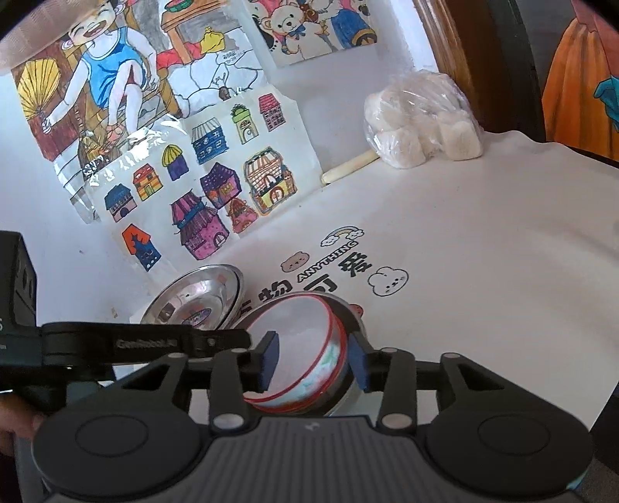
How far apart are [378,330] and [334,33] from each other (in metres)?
0.543

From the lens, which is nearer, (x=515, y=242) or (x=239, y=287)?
(x=515, y=242)

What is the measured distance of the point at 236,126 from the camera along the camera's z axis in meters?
0.418

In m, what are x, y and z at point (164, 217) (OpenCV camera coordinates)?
(-0.240, -0.084, 0.415)

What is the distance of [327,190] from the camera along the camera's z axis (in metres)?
0.502

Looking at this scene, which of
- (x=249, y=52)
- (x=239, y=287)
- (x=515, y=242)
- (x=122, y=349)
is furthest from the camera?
(x=249, y=52)

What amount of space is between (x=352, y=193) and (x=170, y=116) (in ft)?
1.066

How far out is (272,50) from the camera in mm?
384

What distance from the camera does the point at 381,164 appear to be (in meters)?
0.512

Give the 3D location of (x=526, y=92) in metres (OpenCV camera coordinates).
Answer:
(0.568, -0.470, 0.493)

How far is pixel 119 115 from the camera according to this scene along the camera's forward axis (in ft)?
1.029

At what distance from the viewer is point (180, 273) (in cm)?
46.3

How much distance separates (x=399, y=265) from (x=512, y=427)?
0.265m

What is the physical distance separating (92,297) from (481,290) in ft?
1.850

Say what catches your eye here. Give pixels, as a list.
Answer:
- steel bowl [348, 383]

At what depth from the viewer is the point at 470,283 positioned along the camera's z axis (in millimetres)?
244

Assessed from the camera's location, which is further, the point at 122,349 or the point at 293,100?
the point at 293,100

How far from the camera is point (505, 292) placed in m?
0.218
